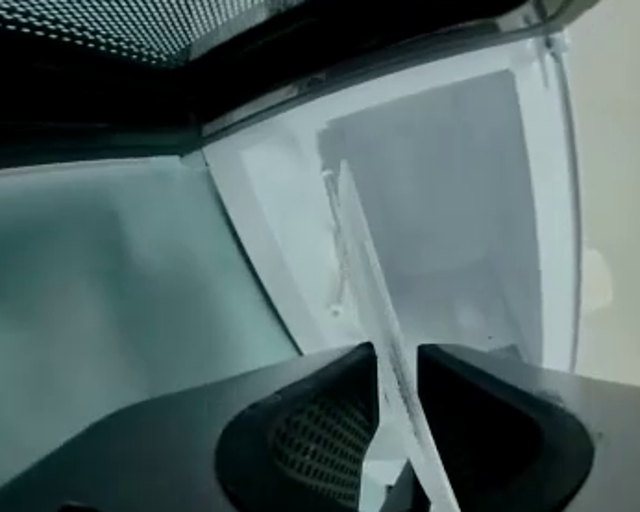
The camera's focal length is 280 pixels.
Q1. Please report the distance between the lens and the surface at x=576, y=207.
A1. 12.4 centimetres

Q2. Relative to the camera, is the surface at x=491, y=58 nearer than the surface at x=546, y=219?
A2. Yes

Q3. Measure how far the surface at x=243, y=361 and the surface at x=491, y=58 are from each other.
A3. 28.4 centimetres

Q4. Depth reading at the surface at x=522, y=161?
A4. 13.1 centimetres

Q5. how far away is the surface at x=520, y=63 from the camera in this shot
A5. 10.1 centimetres

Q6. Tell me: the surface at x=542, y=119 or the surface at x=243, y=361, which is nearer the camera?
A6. The surface at x=542, y=119

